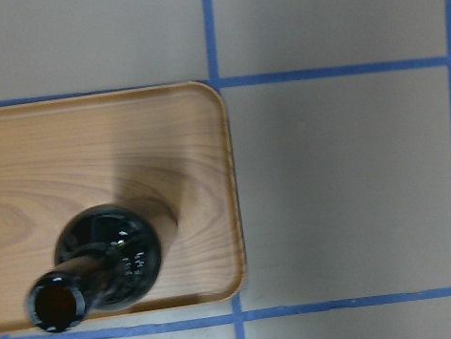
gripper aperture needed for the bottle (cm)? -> roughly 7.7 centimeters
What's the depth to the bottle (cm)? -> roughly 31.7 centimeters
